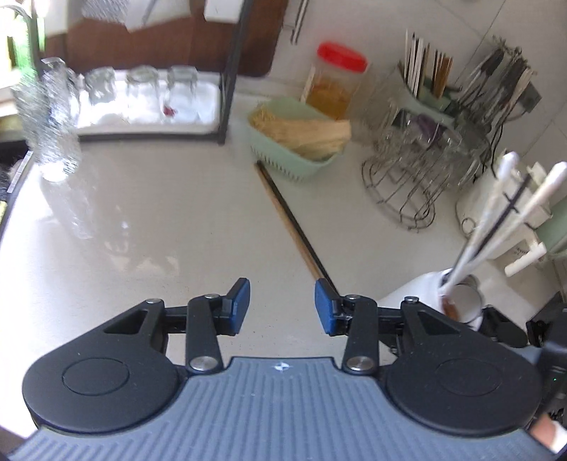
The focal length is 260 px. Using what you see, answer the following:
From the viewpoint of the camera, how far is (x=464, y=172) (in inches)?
17.13

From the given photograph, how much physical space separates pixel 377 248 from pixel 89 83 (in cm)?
51.7

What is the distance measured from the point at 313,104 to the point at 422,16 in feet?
1.046

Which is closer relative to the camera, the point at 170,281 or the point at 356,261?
the point at 170,281

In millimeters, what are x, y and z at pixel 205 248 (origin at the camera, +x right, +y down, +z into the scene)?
(-88, 29, 294)

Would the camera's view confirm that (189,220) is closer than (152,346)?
No

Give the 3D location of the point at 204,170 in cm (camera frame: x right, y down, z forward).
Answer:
(-11.0, -7.4, 35.6)

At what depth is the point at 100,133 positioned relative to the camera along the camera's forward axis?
32.0cm

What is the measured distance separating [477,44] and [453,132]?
0.262 metres

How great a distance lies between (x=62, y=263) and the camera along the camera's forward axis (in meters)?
0.223

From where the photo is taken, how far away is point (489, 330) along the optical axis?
0.606ft

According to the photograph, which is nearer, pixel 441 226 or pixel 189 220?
pixel 189 220

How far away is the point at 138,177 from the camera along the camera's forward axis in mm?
317

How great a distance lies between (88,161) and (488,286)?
2.413ft

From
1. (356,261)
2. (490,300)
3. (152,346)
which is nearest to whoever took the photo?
(152,346)

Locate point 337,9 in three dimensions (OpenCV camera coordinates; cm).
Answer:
(10.0, -38.6, 35.7)

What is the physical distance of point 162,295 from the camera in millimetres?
247

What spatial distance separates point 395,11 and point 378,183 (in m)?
0.355

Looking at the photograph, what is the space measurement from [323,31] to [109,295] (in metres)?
0.530

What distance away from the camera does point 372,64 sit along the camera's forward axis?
461mm

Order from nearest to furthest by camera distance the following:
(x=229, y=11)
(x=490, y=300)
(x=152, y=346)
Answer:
(x=152, y=346) → (x=229, y=11) → (x=490, y=300)

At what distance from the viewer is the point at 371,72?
425 millimetres

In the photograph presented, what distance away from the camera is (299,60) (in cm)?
45.1
